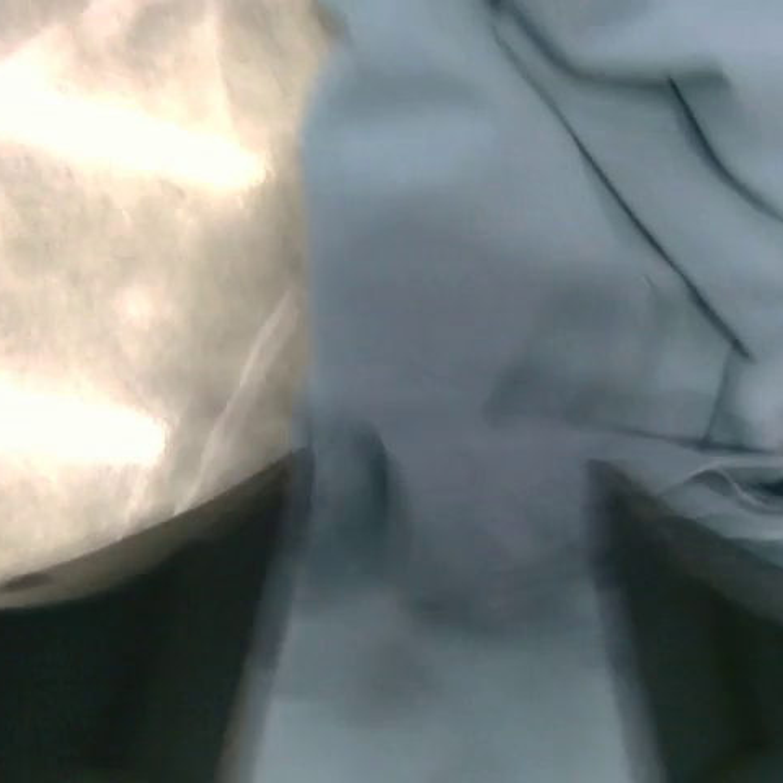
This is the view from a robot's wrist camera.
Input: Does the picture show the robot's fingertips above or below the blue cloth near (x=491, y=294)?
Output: In the picture, the robot's fingertips are below the blue cloth near (x=491, y=294).
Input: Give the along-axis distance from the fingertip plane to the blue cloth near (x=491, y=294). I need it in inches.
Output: 1.8 inches from the fingertips.
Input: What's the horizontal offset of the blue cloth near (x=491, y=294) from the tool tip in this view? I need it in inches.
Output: Looks like 0.4 inches right.
